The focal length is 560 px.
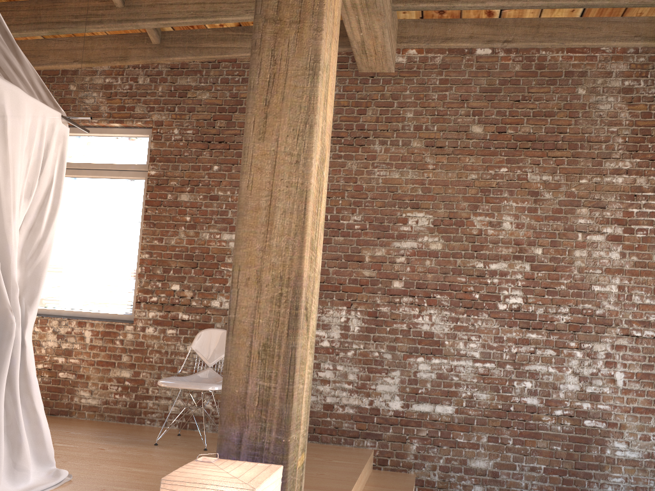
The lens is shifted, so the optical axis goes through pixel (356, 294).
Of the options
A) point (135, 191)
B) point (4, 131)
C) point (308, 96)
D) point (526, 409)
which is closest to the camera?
point (308, 96)

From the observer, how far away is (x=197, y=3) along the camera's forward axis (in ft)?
14.5

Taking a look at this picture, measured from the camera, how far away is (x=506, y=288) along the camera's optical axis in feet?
15.0

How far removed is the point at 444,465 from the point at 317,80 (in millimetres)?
3367

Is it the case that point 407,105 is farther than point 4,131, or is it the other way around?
point 407,105

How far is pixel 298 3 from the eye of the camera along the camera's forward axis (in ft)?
7.17

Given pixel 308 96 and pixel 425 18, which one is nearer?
pixel 308 96

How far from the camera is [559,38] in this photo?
180 inches

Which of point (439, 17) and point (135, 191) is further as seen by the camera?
point (135, 191)

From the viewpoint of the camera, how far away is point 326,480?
3637 mm

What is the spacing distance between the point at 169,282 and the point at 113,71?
205cm

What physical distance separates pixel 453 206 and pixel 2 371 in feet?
11.0

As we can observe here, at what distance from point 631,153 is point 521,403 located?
2.16m

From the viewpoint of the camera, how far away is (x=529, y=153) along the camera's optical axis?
4.61m

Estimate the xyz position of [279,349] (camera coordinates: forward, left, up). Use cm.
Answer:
(211, 28, -21)

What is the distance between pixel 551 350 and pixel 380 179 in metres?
1.98

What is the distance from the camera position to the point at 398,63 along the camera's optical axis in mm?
4808

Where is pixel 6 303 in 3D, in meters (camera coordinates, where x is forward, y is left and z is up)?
(2.92, 1.80, -0.05)

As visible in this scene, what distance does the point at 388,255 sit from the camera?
186 inches

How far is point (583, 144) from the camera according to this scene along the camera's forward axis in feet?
14.9

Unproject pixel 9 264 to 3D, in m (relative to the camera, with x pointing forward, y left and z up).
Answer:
(2.90, 1.78, 0.15)

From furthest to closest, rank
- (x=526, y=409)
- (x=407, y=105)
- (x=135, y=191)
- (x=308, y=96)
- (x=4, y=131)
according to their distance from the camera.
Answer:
(x=135, y=191) → (x=407, y=105) → (x=526, y=409) → (x=4, y=131) → (x=308, y=96)

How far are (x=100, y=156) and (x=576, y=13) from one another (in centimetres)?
432
